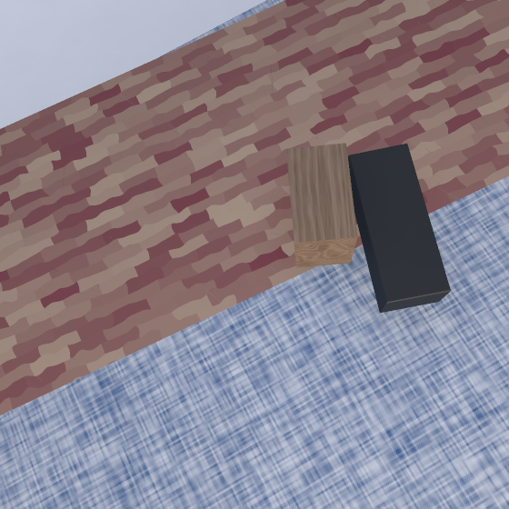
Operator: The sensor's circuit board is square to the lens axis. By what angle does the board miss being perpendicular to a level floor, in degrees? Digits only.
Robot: 72
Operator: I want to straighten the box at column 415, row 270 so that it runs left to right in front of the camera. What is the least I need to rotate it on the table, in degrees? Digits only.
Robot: 80
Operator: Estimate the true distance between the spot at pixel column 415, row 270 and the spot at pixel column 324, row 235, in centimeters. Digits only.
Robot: 7.7
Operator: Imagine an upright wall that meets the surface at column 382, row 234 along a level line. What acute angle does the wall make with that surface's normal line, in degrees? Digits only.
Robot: 0
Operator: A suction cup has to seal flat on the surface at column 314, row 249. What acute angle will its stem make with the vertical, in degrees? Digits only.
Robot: 90
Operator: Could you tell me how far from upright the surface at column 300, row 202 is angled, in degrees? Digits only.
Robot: 90
